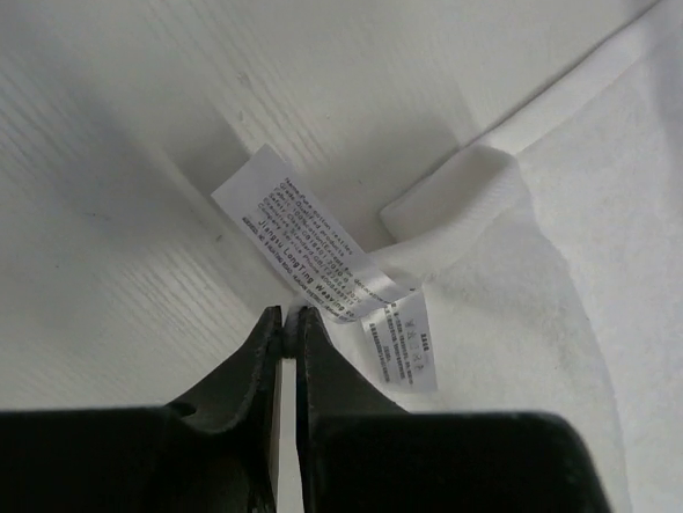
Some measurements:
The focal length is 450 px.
The white towel at (550, 298) appears at a camera distance of 0.25m.
To line up with the white towel at (550, 298), the gripper must shift right.
